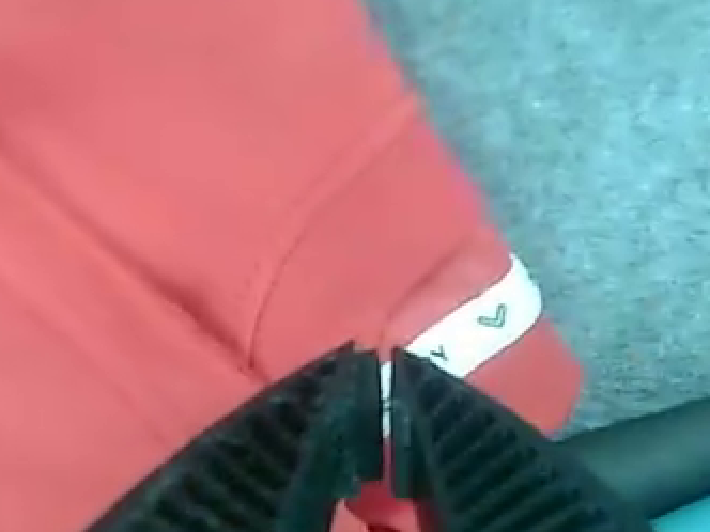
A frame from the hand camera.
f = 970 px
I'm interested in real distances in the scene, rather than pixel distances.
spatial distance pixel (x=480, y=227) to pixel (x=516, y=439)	6.0 cm.
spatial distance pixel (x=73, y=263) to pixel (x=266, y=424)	7.0 cm.
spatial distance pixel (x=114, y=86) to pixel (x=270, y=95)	2.5 cm.
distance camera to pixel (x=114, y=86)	16.1 cm.
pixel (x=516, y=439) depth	11.0 cm.
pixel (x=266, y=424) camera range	11.6 cm.
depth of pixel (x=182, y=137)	16.5 cm.
